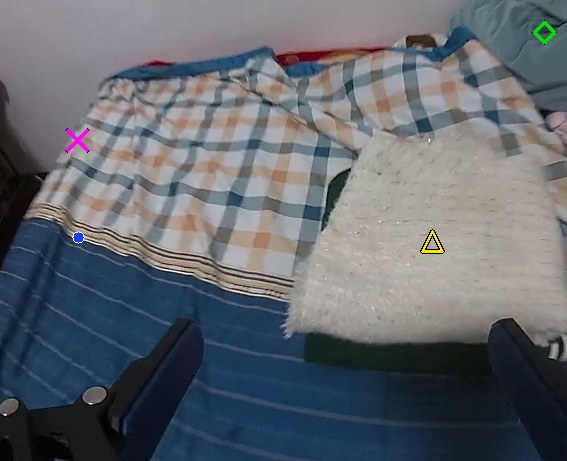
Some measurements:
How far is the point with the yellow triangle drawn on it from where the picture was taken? 367 mm
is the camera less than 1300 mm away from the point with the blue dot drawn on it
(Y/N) Y
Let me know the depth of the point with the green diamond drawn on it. 439 mm
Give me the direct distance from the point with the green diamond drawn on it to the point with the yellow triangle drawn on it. 499 mm
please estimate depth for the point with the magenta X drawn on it 697 mm
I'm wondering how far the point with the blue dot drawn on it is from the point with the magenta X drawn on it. 280 mm
